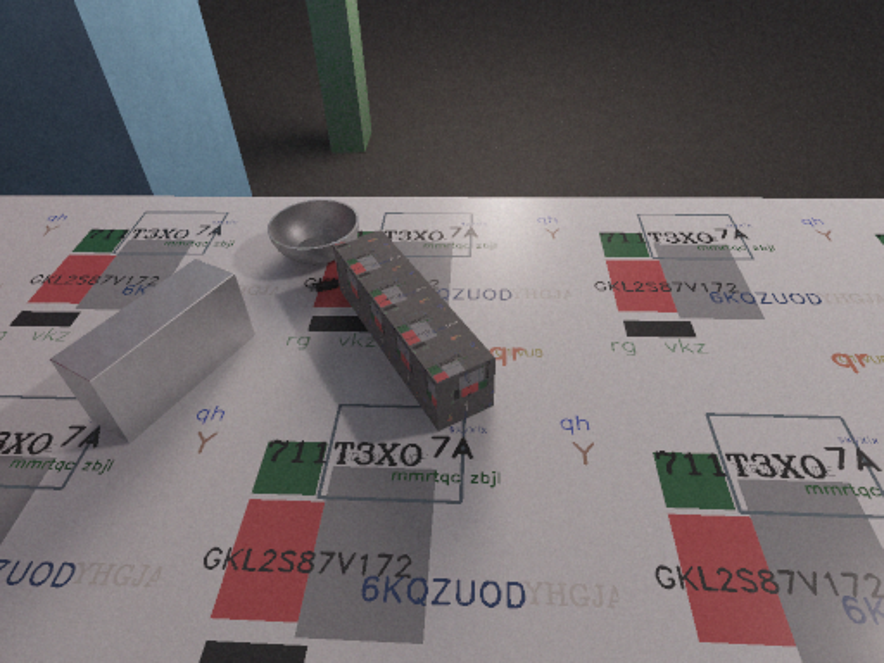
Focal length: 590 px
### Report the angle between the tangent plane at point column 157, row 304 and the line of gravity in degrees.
90 degrees

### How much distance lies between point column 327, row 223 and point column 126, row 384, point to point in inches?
13.6 in

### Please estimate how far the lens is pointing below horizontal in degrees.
43 degrees

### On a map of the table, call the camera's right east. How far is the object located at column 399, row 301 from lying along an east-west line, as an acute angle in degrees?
61 degrees

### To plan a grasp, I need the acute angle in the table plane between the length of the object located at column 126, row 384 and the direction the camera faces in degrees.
32 degrees

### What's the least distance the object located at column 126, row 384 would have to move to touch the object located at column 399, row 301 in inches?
4.3 in

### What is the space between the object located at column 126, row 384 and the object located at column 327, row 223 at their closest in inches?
4.0 in

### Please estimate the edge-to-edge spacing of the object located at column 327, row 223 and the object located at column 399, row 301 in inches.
1.3 in

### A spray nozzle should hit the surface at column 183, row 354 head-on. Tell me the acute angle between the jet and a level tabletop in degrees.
0 degrees

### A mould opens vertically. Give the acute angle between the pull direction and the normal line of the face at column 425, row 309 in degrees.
0 degrees

